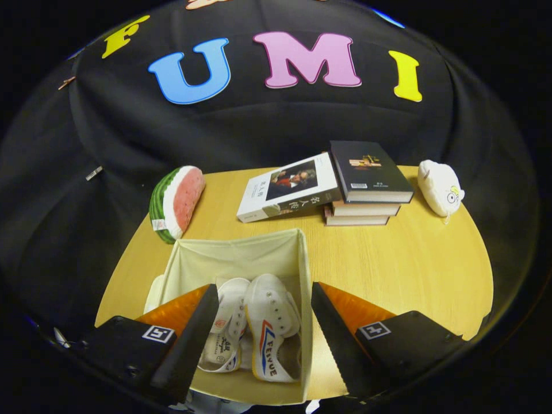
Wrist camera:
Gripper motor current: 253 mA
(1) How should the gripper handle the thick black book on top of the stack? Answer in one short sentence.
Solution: Grip it firmly by its edges and keep it level so the books under it don't slide.
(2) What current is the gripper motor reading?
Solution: It reads 253 mA.
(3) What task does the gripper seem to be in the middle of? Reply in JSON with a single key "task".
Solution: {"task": "putting a pair of shoes into a storage box or taking them out"}
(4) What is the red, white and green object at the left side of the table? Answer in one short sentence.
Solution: It is a soft toy shaped like a slice of watermelon.
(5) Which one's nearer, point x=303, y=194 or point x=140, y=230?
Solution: Point x=303, y=194
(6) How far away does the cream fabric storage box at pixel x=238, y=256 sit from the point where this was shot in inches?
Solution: About 11.0 inches
